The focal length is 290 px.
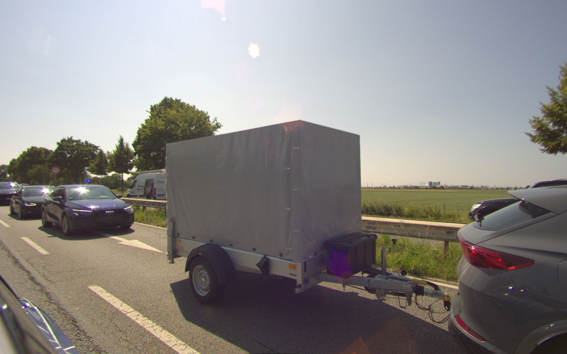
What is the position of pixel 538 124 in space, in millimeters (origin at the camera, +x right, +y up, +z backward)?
(13556, 2613, -15416)

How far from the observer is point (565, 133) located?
1424 cm

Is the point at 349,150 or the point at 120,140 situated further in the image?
the point at 120,140

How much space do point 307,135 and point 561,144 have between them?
59.2 ft

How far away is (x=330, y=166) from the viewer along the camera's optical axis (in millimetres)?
3252

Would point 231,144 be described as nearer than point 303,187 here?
No

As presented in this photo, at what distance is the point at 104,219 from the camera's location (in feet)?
27.8

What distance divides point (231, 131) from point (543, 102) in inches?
714

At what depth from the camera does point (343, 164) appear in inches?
139

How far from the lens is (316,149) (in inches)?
120

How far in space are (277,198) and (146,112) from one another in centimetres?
3224

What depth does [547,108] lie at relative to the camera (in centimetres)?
1478

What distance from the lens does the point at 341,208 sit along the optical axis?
3419 mm

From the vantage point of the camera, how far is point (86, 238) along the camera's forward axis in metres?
8.10

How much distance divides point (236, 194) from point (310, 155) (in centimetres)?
104

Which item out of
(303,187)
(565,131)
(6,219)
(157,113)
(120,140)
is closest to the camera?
(303,187)

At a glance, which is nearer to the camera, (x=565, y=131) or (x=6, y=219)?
(x=6, y=219)

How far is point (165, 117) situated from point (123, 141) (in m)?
26.6

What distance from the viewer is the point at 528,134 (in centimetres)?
1581

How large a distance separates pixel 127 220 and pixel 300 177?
791cm

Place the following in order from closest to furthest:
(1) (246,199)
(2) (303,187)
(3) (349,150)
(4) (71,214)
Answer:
(2) (303,187), (1) (246,199), (3) (349,150), (4) (71,214)

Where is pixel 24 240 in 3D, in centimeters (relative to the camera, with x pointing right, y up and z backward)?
(-681, -167, -789)

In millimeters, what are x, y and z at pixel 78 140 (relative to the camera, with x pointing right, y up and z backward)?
(-44217, 7525, -65013)
